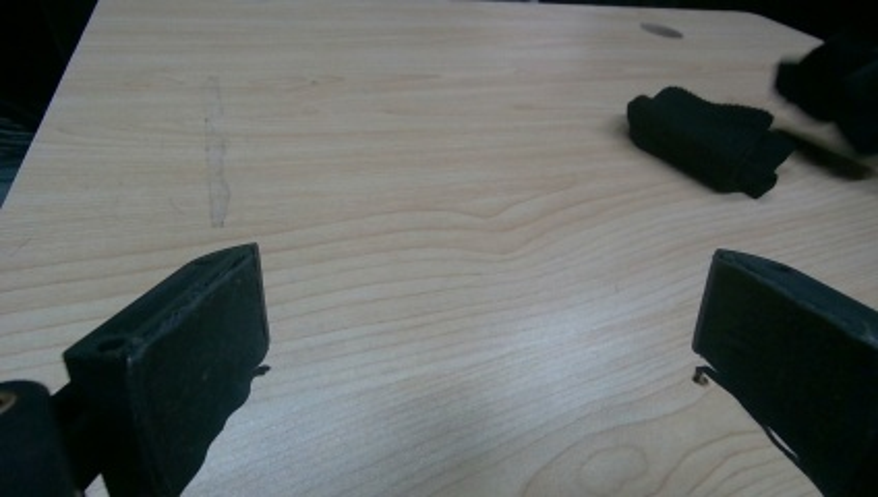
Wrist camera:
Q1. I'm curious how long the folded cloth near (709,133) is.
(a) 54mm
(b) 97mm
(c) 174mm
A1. (b)

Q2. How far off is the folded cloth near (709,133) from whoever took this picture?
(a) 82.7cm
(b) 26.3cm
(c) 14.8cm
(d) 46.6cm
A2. (b)

